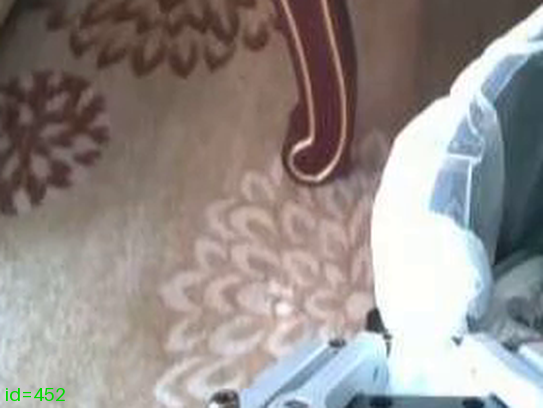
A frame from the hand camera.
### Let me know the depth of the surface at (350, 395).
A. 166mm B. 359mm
A. 166mm

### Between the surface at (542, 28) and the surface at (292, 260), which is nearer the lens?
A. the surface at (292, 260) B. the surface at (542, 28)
B. the surface at (542, 28)

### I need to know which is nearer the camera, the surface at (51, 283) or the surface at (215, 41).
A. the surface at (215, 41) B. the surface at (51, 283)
B. the surface at (51, 283)

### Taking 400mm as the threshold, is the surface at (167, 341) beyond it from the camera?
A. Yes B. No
A. Yes

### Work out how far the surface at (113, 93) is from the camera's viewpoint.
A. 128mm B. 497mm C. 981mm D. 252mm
C. 981mm

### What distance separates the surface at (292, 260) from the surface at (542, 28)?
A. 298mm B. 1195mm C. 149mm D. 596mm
D. 596mm

